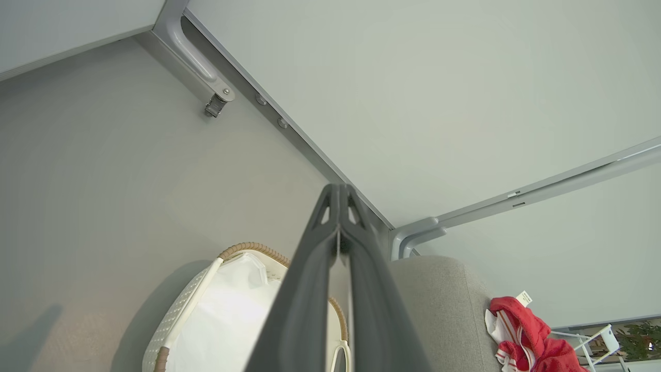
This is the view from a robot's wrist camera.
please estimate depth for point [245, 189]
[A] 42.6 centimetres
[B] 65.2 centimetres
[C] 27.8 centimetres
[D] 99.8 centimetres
[B] 65.2 centimetres
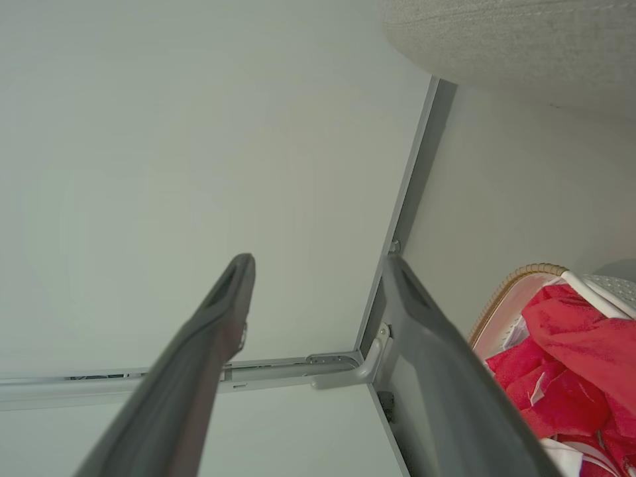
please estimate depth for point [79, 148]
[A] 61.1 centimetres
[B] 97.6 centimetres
[A] 61.1 centimetres
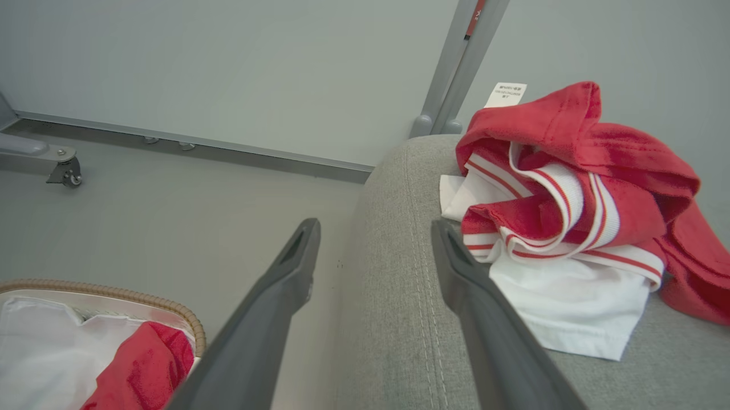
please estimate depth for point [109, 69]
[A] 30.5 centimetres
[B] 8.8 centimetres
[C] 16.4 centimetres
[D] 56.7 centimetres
[D] 56.7 centimetres
